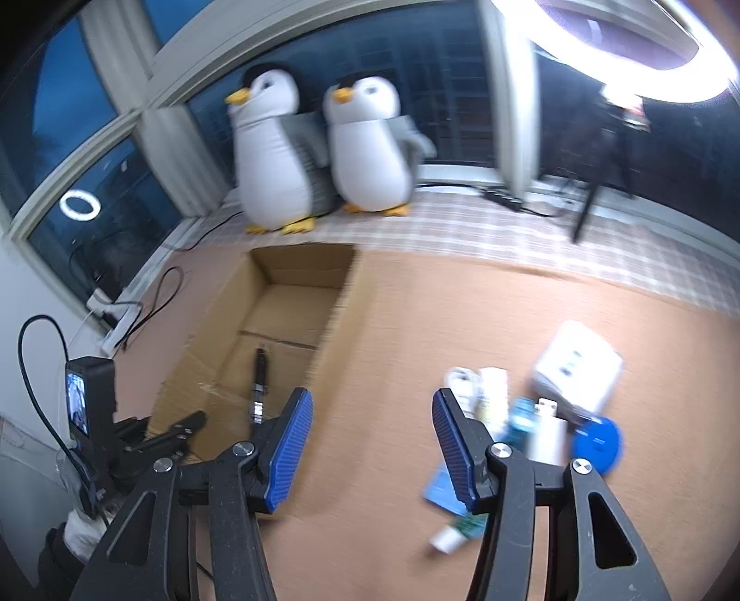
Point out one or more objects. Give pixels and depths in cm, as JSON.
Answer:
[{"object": "white box", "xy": [578, 369], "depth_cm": 18.6}, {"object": "blue disc", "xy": [597, 441], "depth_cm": 15.7}]

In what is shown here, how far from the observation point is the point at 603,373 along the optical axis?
6.93 inches

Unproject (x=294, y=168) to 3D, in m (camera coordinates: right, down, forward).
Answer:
(-0.116, -0.230, 0.378)

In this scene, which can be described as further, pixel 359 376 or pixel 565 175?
pixel 565 175

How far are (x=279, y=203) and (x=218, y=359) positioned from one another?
0.841 ft

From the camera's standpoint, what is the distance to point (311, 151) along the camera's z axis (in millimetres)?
373

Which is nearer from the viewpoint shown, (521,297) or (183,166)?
(521,297)

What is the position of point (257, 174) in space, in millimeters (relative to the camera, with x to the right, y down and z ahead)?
(-177, -228, 379)

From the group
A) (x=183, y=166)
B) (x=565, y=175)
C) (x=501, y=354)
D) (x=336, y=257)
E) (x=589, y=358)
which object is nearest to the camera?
(x=589, y=358)

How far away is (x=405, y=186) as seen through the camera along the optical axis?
36.3 centimetres

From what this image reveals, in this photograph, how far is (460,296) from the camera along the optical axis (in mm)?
287

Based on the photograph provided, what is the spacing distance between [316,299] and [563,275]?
0.946ft

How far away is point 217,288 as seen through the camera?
1.359 feet

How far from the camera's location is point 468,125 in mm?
346

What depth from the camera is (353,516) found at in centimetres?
19.0

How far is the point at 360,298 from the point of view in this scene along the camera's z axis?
0.899ft

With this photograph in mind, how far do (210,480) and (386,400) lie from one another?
0.638 feet

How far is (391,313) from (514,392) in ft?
0.48
